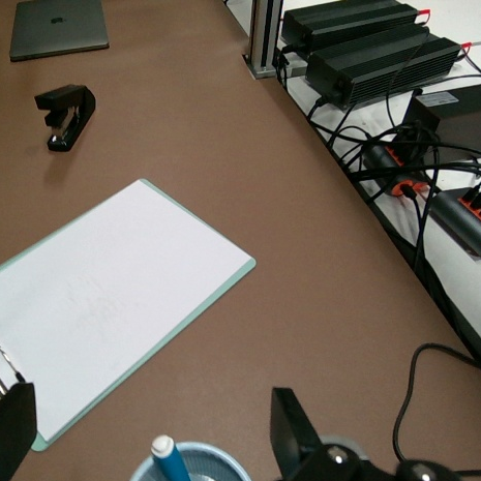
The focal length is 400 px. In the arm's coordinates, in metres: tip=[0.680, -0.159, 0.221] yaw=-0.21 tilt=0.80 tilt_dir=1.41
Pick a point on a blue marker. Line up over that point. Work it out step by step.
Blue marker: pixel (173, 471)
Spot straight below the gripper: (175, 457)
Gap right in the picture ≈ -0.002 m
Gap up in the picture ≈ -0.006 m
Picture right, in the arm's axes = (cos(yaw), sin(yaw)) = (cos(-0.21), sin(-0.21)) = (0.978, -0.208)
Picture up, in the arm's axes = (-sin(yaw), cos(yaw)) = (0.208, 0.978)
Move = gap right × picture right + gap up × picture up = -0.002 × (0.978, -0.208) + (-0.006) × (0.208, 0.978) = (-0.003, -0.005) m
Target = tip + move = (0.680, -0.159) + (-0.003, -0.005) = (0.677, -0.164) m
Length of the move = √((-0.003)² + (-0.005)²) = 0.006 m
Lined up before moving (within 0.02 m)? 0.006 < 0.02, so yes
